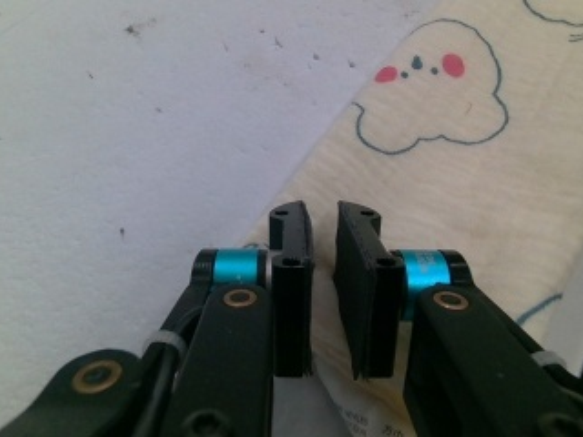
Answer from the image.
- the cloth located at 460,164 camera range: 12 cm
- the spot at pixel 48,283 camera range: 11 cm
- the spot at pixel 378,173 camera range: 12 cm
